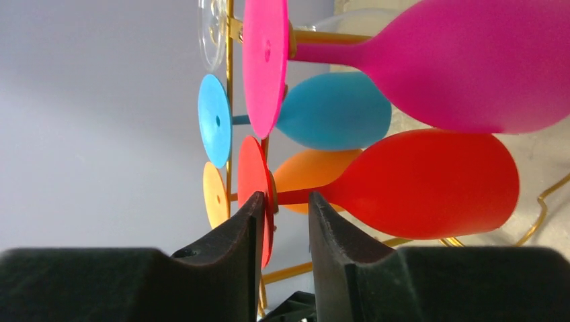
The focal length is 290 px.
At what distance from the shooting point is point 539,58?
126 millimetres

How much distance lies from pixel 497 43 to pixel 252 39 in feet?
0.345

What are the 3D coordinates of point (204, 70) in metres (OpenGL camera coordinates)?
(-0.190, 0.209, -0.639)

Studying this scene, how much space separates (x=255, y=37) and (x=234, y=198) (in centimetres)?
16.3

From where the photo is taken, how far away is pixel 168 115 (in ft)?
2.097

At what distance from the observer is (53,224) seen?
619 millimetres

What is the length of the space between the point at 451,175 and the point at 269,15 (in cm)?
13.0

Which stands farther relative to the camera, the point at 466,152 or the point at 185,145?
the point at 185,145

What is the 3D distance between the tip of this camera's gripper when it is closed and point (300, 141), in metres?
0.135

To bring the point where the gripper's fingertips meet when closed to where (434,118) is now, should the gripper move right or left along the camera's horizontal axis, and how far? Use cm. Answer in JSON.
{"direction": "right", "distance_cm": 7.3}

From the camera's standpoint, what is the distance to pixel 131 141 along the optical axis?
0.628 meters

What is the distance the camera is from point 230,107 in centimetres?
21.2

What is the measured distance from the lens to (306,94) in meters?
0.264

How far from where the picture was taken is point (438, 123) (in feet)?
0.481

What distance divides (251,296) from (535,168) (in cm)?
37.5

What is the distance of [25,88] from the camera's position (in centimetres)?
53.4

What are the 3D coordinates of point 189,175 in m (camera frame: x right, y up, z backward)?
(-0.242, -0.023, -0.697)

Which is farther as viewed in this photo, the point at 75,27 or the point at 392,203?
the point at 75,27

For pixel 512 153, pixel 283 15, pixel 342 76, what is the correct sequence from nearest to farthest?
pixel 283 15 < pixel 342 76 < pixel 512 153

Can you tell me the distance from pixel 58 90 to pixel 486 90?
68.9cm

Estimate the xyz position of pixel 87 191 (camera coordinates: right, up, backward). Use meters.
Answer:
(-0.439, -0.056, -0.625)

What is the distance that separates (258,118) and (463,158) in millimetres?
123

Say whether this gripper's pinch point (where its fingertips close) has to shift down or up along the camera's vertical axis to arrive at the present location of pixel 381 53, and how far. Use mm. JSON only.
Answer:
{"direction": "up", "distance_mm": 64}

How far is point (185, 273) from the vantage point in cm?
4.3

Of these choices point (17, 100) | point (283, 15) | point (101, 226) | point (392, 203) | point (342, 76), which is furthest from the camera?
point (101, 226)

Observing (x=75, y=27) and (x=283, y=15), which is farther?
(x=75, y=27)

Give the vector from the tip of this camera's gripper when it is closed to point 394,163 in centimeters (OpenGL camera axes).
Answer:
(6.2, 1.7, -1.9)
